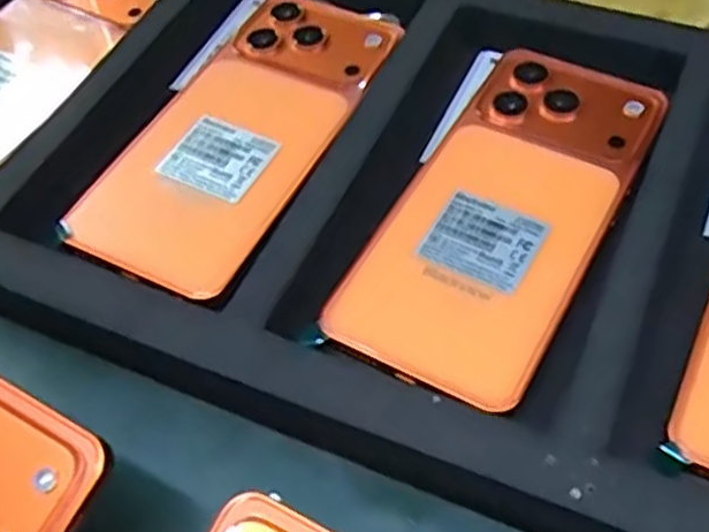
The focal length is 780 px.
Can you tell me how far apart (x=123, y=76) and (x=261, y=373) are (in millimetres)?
166

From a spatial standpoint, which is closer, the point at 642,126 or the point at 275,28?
the point at 642,126

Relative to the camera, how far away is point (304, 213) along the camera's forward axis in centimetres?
29.1

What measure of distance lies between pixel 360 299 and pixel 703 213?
0.136m

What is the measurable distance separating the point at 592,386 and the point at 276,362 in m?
0.099

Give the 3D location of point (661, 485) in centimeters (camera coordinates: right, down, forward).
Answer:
(8.7, 6.2, 21.5)

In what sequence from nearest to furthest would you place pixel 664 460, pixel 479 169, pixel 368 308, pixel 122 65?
pixel 664 460 → pixel 368 308 → pixel 479 169 → pixel 122 65

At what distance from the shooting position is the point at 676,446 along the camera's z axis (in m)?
0.230

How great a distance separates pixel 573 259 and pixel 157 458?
170 mm

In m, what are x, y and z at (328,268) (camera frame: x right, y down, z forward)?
(-0.008, 0.001, 0.281)

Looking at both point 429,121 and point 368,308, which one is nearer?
point 368,308

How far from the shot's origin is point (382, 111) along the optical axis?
311 mm

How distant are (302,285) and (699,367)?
134 millimetres

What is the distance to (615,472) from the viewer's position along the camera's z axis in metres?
0.218

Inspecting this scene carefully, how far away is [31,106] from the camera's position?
380 mm

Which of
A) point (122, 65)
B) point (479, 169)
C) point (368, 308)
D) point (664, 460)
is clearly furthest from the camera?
point (122, 65)

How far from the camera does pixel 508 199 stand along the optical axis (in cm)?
29.3

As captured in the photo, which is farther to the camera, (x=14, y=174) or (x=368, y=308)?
(x=14, y=174)

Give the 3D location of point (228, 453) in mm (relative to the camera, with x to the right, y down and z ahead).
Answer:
(-45, 68, 285)

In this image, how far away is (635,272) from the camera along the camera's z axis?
0.838ft

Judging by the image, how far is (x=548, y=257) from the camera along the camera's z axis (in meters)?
0.277

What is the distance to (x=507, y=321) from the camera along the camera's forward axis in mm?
262

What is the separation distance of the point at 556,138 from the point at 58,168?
200 millimetres
